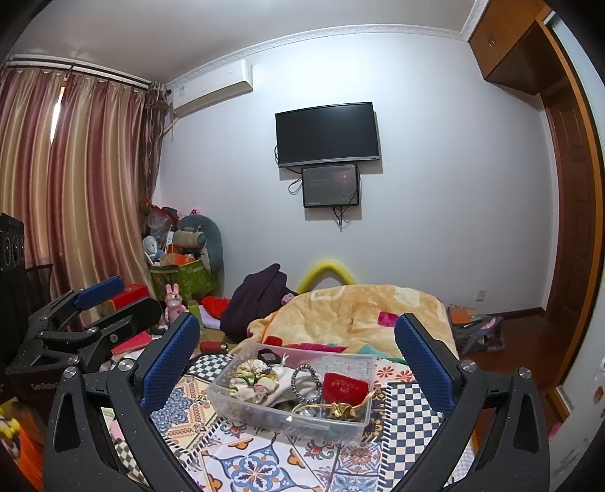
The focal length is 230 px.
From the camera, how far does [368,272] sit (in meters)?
1.664

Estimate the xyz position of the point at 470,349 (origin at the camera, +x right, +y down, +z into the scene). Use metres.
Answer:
(1.159, 0.650, 1.121)

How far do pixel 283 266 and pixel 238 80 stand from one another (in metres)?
1.605

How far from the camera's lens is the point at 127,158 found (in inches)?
60.48

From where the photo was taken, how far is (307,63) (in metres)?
1.445

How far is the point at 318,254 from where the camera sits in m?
1.752

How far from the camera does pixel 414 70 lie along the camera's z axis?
122.0 centimetres

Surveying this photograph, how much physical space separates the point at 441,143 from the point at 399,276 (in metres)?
1.039

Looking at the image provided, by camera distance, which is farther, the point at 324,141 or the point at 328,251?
the point at 328,251

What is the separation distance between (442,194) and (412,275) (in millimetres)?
634

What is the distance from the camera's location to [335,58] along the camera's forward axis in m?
1.374

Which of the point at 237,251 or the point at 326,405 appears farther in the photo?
the point at 237,251

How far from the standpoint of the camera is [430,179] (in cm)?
139.3

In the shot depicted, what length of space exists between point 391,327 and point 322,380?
0.522 m

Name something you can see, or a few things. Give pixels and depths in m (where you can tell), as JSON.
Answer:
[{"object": "beaded ring", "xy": [303, 382]}, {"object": "red pouch", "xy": [345, 386], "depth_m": 0.307}]

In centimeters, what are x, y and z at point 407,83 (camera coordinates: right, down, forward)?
(84.1, -126.0, 126.8)

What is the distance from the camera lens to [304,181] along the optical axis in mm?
1591

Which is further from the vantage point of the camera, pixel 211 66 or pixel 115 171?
pixel 211 66
